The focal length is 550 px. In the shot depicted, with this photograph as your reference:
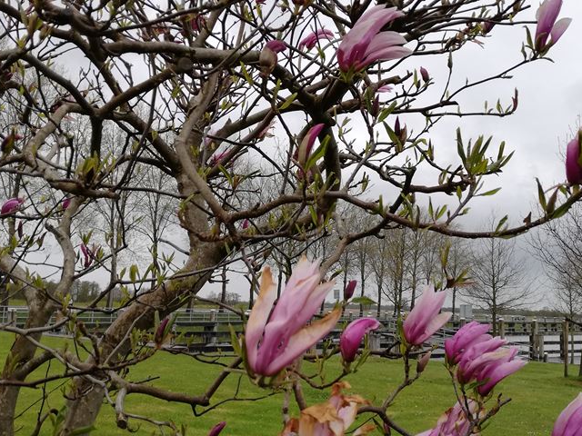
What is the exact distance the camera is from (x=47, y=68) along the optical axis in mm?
1802

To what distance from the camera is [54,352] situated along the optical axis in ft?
4.59

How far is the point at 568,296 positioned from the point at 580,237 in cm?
599

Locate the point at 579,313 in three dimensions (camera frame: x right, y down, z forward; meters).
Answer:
(12.15, 4.04, 23.10)

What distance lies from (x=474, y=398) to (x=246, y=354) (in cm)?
65

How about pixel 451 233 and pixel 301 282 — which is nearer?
pixel 301 282

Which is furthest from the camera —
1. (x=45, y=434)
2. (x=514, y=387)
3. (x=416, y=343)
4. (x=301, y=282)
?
(x=514, y=387)

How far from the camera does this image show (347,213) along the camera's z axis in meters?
22.6

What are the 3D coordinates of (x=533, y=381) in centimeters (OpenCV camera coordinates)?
(573, 386, 1301)

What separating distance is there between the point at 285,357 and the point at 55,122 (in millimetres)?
1933

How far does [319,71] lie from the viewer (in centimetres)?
256

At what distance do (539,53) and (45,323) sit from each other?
2486 mm

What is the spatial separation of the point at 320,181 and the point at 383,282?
84.7ft

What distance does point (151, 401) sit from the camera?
8.32 m

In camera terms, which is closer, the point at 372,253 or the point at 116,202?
the point at 116,202

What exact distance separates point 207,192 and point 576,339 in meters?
29.6

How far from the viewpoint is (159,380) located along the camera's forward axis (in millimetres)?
9393

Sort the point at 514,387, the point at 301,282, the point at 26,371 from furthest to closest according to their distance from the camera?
1. the point at 514,387
2. the point at 26,371
3. the point at 301,282

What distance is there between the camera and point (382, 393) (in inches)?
400

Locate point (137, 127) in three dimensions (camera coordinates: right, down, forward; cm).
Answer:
(-80, -47, 290)

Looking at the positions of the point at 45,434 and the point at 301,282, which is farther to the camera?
the point at 45,434

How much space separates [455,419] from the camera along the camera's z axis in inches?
41.4

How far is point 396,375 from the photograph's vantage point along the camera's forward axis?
13167 mm
